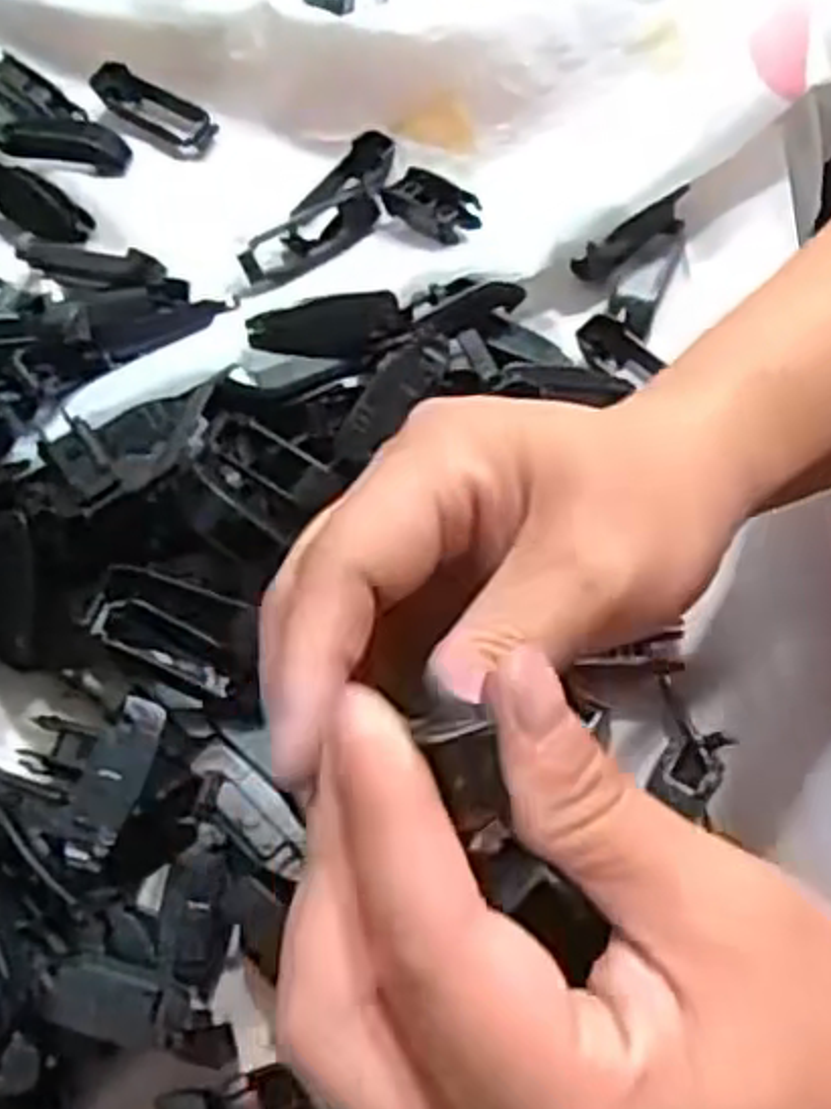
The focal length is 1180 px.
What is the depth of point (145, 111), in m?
0.475
